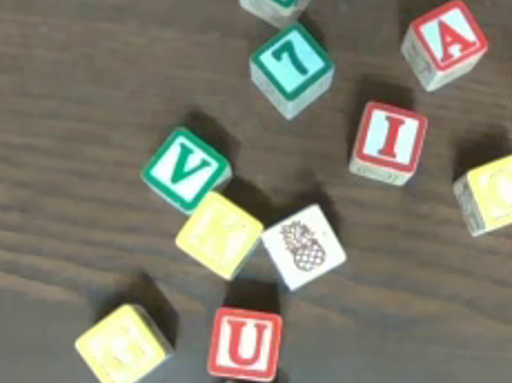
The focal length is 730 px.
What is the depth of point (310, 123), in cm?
37.2
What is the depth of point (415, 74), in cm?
37.8
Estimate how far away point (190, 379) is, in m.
0.355
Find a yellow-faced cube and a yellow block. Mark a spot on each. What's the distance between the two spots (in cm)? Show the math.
Yellow-faced cube: at (121, 346), depth ≈ 32.4 cm
Yellow block: at (221, 232), depth ≈ 33.2 cm
Offset across the image ≈ 6.7 cm
Depth offset = 33.2 - 32.4 = 0.8 cm
Straight-line distance = sqrt(offset across the image^2 + depth offset^2) = sqrt(6.7^2 + 0.8^2) = 6.7 cm
